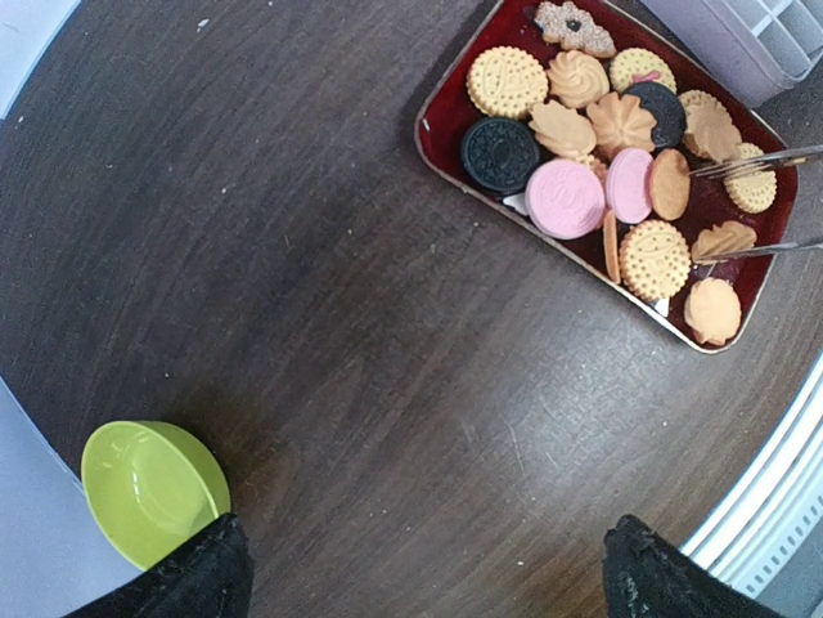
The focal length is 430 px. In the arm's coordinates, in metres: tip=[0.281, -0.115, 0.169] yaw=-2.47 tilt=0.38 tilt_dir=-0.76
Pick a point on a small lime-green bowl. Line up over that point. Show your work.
Small lime-green bowl: at (156, 486)
Where the gripper would land: (442, 399)
Error right in the picture ~ -0.200 m
Error up in the picture ~ -0.072 m
Picture right, in the arm's axes = (cos(yaw), sin(yaw)) = (cos(-2.47), sin(-2.47)) = (-0.783, -0.622)
Picture up, in the arm's axes = (-sin(yaw), cos(yaw)) = (0.622, -0.783)
Move = error right * picture right + error up * picture up = -0.200 * (-0.783, -0.622) + (-0.072) * (0.622, -0.783) = (0.112, 0.181) m
Goal = tip + move = (0.281, -0.115) + (0.112, 0.181) = (0.393, 0.066) m
Distance to move = sqrt(0.112**2 + 0.181**2) = 0.213 m
Lined up already (within 0.02 m)? 0.213 >= 0.02, so no
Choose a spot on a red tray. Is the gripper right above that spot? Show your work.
Red tray: at (446, 115)
Where the gripper would land: (442, 399)
Error right in the picture ~ 0.002 m
Error up in the picture ~ 0.167 m
Picture right, in the arm's axes = (cos(yaw), sin(yaw)) = (cos(-2.47), sin(-2.47)) = (-0.783, -0.622)
Picture up, in the arm's axes = (-sin(yaw), cos(yaw)) = (0.622, -0.783)
Move = error right * picture right + error up * picture up = 0.002 * (-0.783, -0.622) + 0.167 * (0.622, -0.783) = (0.102, -0.132) m
Goal = tip + move = (0.281, -0.115) + (0.102, -0.132) = (0.383, -0.247) m
Distance to move = sqrt(0.102**2 + (-0.132)**2) = 0.167 m
Lined up (within 0.02 m)? 0.167 >= 0.02, so no
